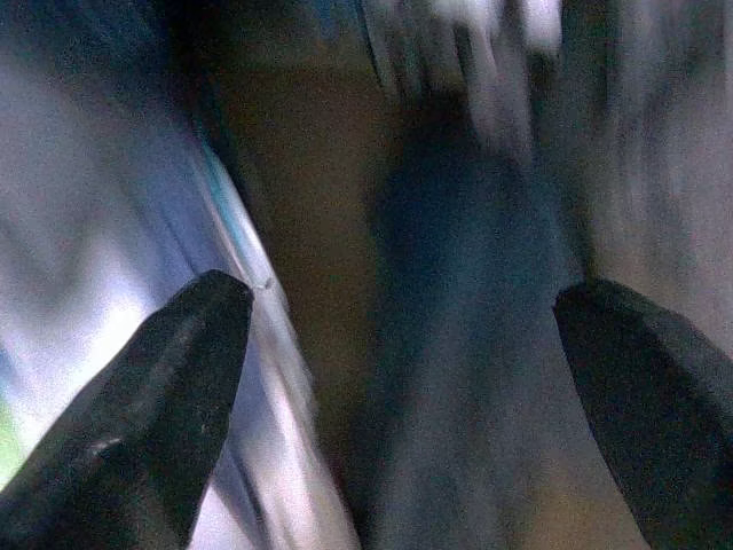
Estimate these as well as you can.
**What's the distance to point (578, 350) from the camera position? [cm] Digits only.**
9.4

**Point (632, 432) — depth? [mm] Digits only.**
75

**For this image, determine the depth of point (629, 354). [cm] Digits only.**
7.5

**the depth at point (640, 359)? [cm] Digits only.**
7.2

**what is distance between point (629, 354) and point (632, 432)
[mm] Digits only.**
13

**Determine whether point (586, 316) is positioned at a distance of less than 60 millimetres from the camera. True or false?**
False

